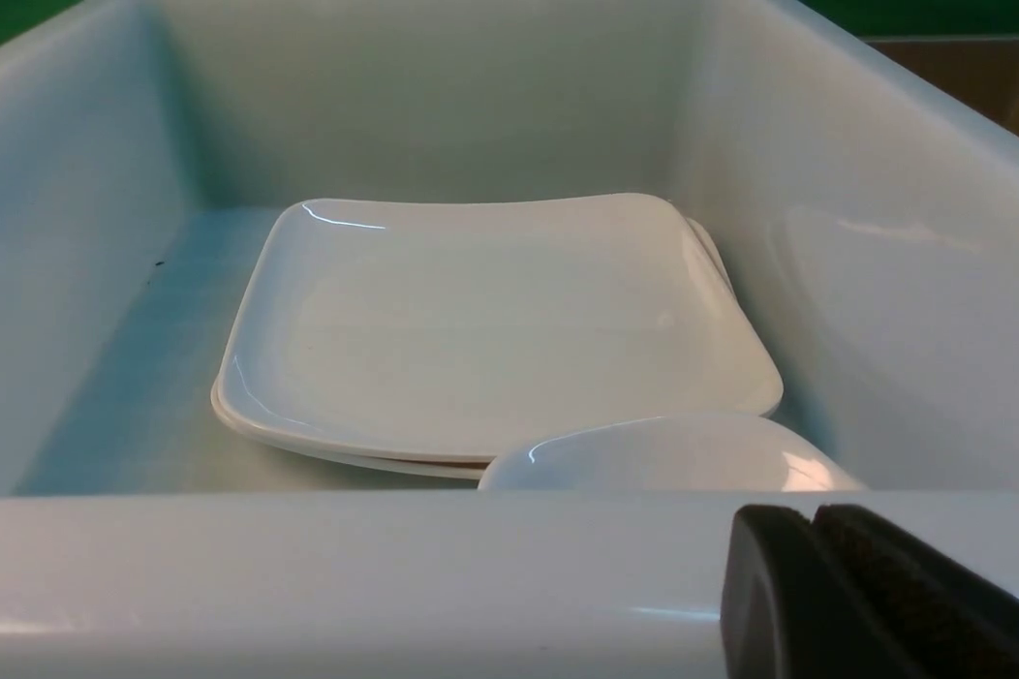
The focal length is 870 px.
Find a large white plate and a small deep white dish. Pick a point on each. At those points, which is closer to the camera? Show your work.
Large white plate: at (457, 330), depth ≈ 44.8 cm
Small deep white dish: at (694, 451), depth ≈ 32.0 cm
Depths: 32.0 < 44.8
Answer: small deep white dish
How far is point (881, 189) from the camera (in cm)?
33.7
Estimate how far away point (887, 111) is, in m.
0.336
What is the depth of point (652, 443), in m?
0.322
